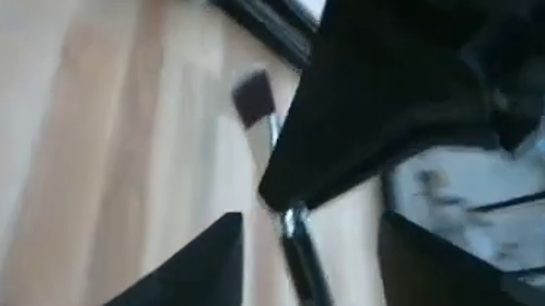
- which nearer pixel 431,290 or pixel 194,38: Pixel 431,290
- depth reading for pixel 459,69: 12.3 centimeters
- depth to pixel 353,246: 47.7 centimeters
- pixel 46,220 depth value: 23.2 centimeters
